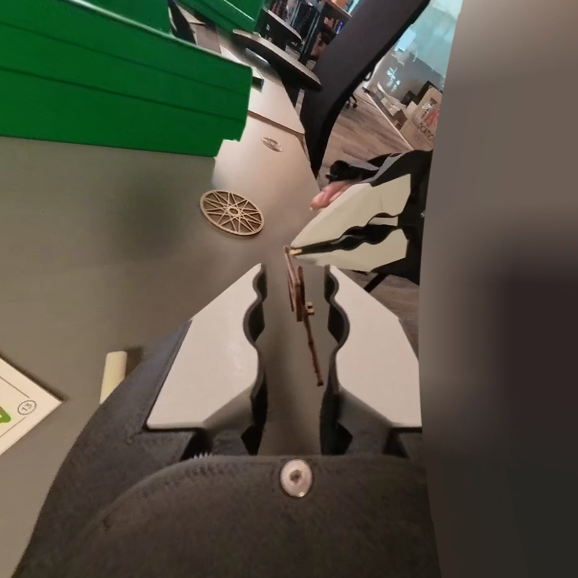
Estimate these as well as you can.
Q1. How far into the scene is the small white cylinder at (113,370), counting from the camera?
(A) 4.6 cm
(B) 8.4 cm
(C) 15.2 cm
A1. C

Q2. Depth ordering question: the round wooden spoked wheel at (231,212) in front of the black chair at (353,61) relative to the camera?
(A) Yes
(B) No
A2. A

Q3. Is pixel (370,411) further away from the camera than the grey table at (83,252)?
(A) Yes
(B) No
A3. B

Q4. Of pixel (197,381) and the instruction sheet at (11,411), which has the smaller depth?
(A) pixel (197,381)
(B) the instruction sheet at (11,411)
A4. A

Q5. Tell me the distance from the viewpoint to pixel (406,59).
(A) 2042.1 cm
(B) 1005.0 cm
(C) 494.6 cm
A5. C

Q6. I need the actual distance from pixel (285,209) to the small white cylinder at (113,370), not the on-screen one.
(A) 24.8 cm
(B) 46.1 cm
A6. A

